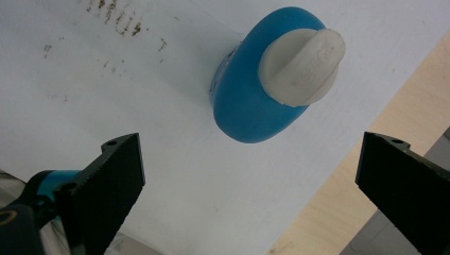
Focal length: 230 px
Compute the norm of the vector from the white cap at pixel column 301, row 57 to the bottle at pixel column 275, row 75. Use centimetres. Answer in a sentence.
The vector from the white cap at pixel column 301, row 57 to the bottle at pixel column 275, row 75 has a length of 1.2cm.

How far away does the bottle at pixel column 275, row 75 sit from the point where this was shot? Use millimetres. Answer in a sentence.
The range from the camera to the bottle at pixel column 275, row 75 is 96mm.

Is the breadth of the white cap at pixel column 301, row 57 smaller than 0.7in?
no

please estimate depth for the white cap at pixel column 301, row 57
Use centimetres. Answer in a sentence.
The distance from the camera to the white cap at pixel column 301, row 57 is 8.9cm.

